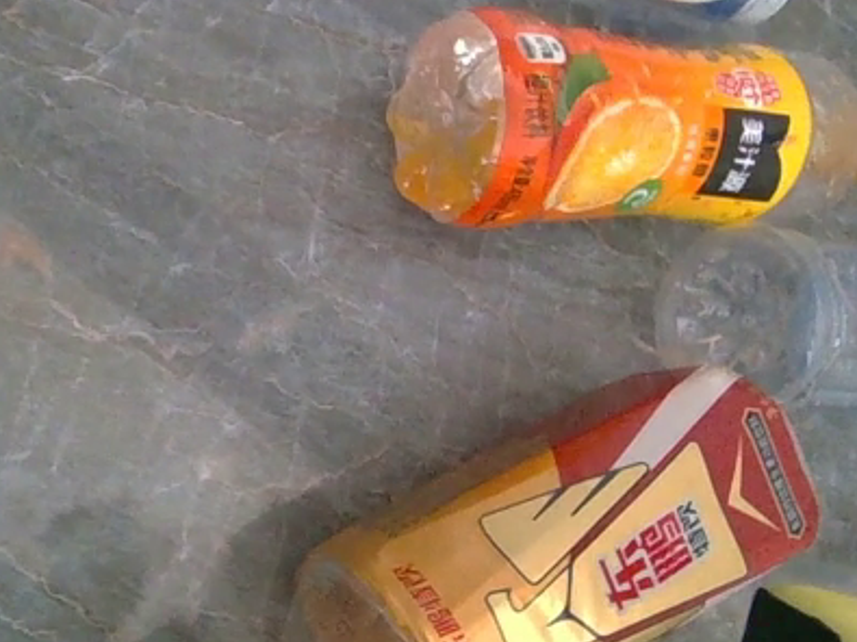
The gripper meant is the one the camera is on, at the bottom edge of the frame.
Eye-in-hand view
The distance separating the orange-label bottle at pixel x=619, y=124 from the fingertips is 196 millimetres.
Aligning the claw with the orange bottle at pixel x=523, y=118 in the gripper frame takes 54 millimetres to the right and 20 millimetres up.
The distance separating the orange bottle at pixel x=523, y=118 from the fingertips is 171 millimetres.
